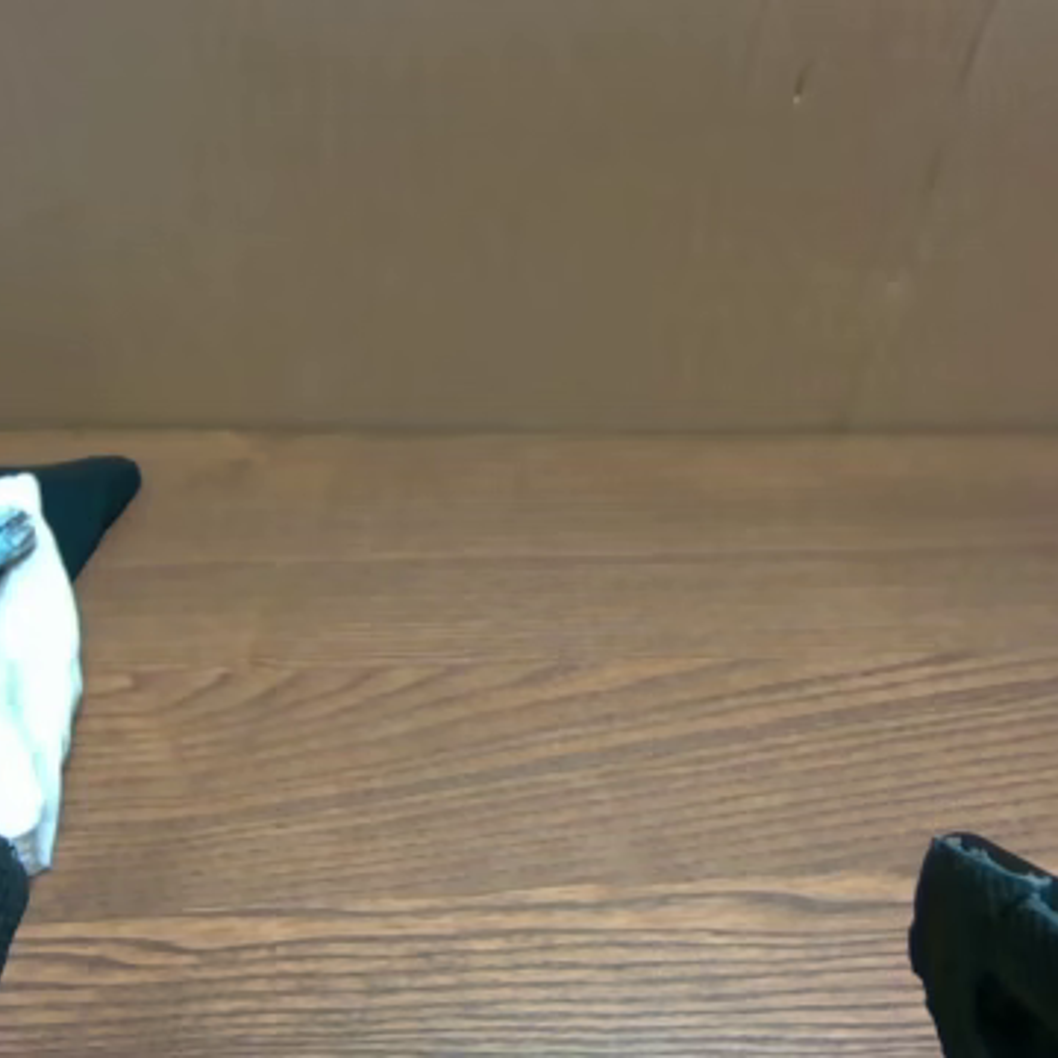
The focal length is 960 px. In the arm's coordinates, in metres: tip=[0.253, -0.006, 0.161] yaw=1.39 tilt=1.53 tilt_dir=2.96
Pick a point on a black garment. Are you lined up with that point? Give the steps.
Black garment: at (89, 486)
Spot straight below the gripper: below the picture
Offset right in the picture ≈ -0.188 m
Offset up in the picture ≈ 0.378 m
Picture right, in the arm's axes = (cos(yaw), sin(yaw)) = (cos(1.39), sin(1.39)) = (0.180, 0.984)
Picture up, in the arm's axes = (-sin(yaw), cos(yaw)) = (-0.984, 0.180)
Move = offset right × picture right + offset up × picture up = -0.188 × (0.180, 0.984) + 0.378 × (-0.984, 0.180) = (-0.406, -0.117) m
Target = tip + move = (0.253, -0.006) + (-0.406, -0.117) = (-0.153, -0.123) m
Length of the move = √((-0.406)² + (-0.117)²) = 0.423 m
Lined up (within 0.02 m)? 0.423 ≥ 0.02, so no
